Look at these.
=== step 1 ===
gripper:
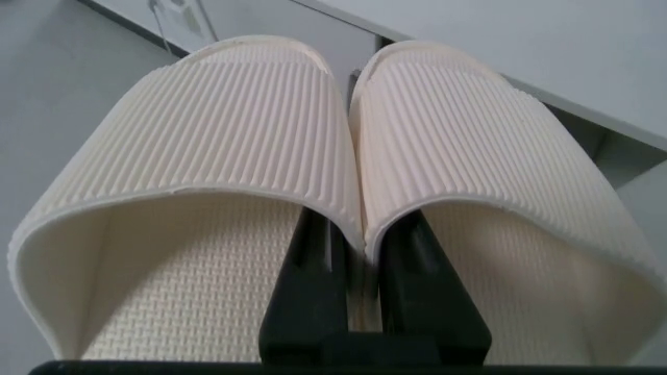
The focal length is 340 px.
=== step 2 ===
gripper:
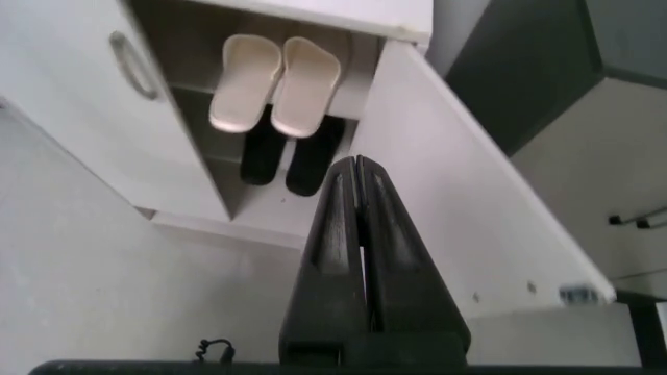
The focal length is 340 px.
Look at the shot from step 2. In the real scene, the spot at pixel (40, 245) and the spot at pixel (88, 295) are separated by 21.7 cm, point to point.
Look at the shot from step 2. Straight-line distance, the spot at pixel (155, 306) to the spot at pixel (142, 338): 8.8 cm.
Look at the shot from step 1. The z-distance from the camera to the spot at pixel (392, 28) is 36.0 cm.
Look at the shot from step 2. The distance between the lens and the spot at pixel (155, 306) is 100.6 cm.
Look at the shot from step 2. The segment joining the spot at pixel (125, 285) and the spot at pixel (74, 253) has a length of 18.3 cm.
